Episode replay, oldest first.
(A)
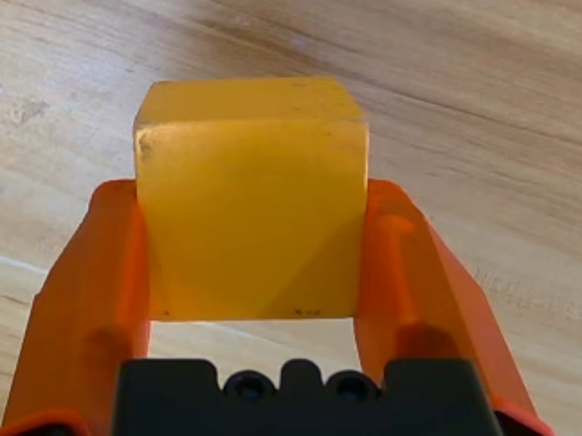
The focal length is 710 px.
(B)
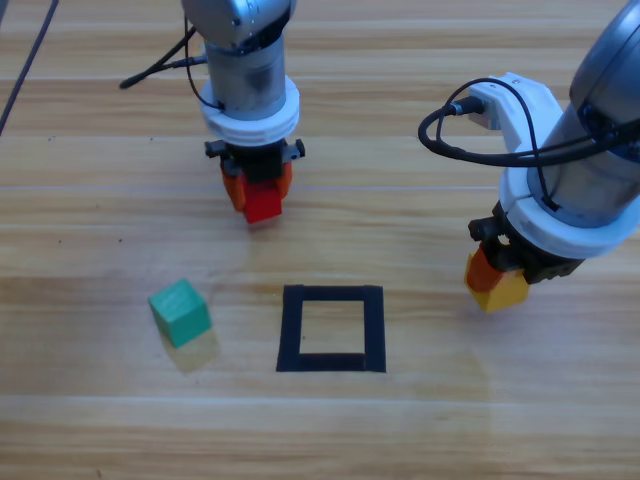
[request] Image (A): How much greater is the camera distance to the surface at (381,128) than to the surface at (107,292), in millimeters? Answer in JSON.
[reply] {"estimate_mm": 118}
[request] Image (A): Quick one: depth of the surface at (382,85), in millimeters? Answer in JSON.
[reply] {"estimate_mm": 220}
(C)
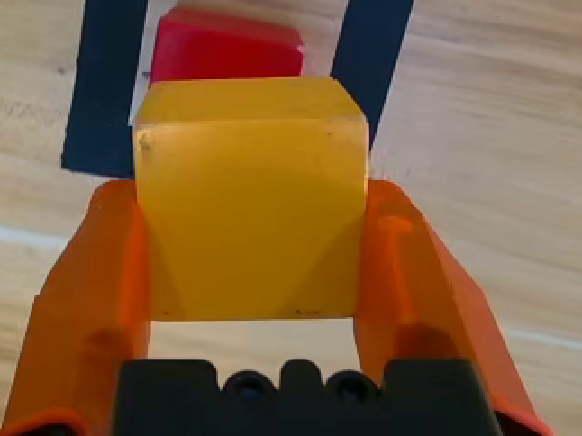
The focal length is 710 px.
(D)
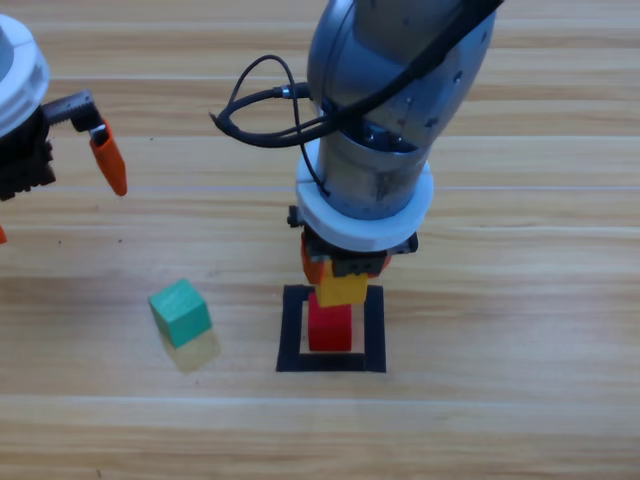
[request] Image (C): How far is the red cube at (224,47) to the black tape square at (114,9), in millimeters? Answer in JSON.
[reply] {"estimate_mm": 55}
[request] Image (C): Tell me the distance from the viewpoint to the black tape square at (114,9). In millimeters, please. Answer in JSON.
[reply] {"estimate_mm": 217}
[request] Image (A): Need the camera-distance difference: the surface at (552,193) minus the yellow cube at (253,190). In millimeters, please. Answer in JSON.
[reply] {"estimate_mm": 111}
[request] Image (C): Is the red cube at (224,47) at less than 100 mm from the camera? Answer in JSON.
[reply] {"estimate": false}
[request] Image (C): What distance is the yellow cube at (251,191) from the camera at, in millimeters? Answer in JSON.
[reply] {"estimate_mm": 126}
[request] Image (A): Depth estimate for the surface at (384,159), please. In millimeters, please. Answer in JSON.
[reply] {"estimate_mm": 229}
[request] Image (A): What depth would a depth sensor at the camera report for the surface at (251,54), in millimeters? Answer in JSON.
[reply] {"estimate_mm": 212}
